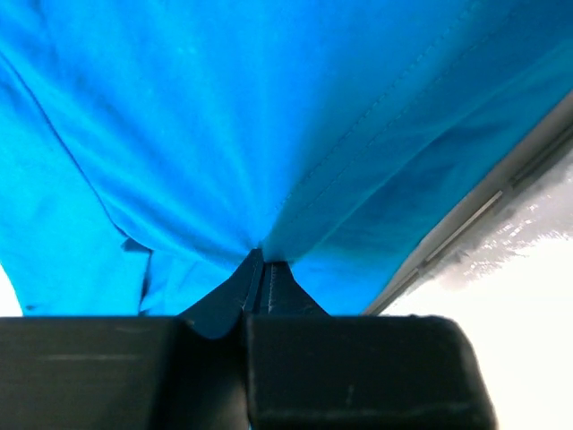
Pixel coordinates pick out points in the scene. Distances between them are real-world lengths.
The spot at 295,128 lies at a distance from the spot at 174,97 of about 4.1cm.
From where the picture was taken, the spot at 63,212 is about 16.9cm away.
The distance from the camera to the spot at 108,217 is 16.3cm.
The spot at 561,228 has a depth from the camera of 12.4cm.
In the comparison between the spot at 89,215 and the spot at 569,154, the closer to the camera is the spot at 569,154.
